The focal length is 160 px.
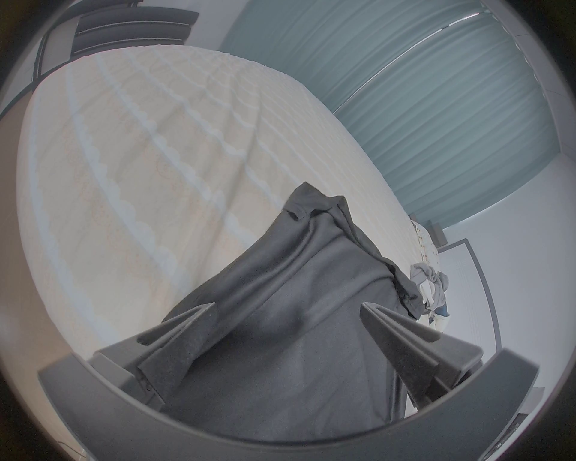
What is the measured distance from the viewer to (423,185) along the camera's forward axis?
1205mm

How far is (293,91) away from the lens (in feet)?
1.99

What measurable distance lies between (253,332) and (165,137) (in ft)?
0.77

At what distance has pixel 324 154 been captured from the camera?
1.339 ft

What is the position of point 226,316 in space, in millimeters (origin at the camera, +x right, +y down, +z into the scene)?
(-51, 71, 113)

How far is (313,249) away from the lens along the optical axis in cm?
19.4

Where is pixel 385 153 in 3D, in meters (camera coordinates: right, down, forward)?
(0.918, -0.719, 1.222)

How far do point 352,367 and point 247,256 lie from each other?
21.7cm

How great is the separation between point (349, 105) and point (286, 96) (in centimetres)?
103.4

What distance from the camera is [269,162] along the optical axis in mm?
237

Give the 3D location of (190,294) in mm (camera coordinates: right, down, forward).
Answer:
(-78, 51, 107)

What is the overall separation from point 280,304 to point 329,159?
0.41 metres

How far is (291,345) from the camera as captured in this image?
5.26 inches

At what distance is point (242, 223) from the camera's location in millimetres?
166

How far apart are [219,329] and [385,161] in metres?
1.69

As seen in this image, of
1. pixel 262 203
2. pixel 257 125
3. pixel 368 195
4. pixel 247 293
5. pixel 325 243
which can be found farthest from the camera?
pixel 368 195

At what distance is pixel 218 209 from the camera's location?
15.2 centimetres

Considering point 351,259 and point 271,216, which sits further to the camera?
point 351,259

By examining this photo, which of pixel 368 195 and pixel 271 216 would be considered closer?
pixel 271 216

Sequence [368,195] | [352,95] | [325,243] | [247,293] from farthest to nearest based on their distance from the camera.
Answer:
[352,95] > [368,195] > [325,243] > [247,293]

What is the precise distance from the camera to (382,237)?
44.4cm

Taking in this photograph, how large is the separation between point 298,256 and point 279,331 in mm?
86
